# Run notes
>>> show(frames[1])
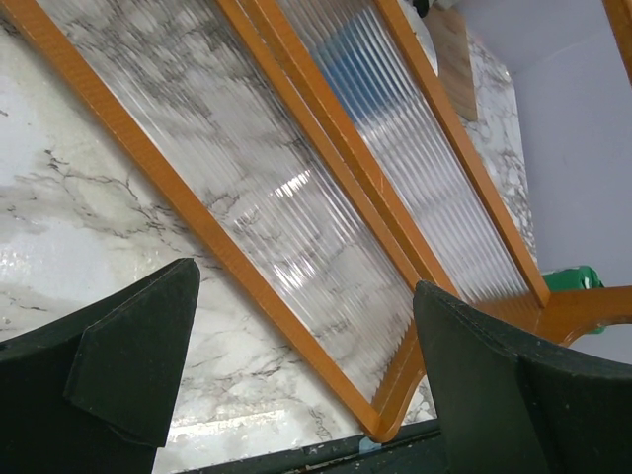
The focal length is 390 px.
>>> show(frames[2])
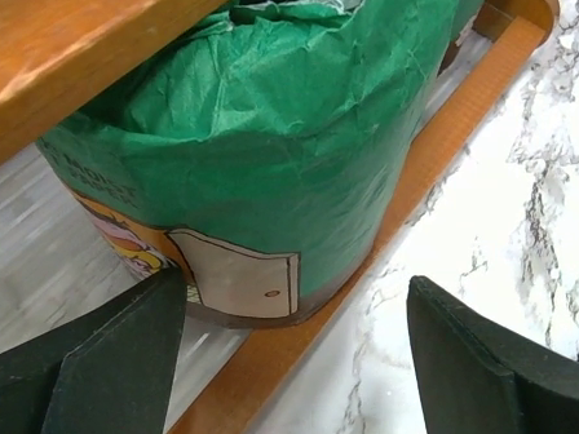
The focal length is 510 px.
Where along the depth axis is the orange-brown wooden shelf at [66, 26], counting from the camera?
The distance between the lens and the orange-brown wooden shelf at [66, 26] is 2.7 inches.
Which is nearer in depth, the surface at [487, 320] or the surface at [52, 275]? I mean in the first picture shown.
Of the surface at [487, 320] and the surface at [52, 275], the lower depth value goes to the surface at [487, 320].
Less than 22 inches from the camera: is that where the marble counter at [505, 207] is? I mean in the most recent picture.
yes
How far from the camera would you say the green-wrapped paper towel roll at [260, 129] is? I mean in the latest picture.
The green-wrapped paper towel roll at [260, 129] has a depth from the camera of 3.2 inches.
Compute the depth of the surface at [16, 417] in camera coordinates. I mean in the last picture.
The distance between the lens and the surface at [16, 417] is 2.6 inches.
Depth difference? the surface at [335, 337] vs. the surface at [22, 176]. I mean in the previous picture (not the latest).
The surface at [335, 337] is more remote from the camera than the surface at [22, 176] by 5.8 inches.
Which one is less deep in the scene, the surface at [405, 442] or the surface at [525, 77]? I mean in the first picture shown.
Of the surface at [405, 442] and the surface at [525, 77], the shallower in depth is the surface at [405, 442].
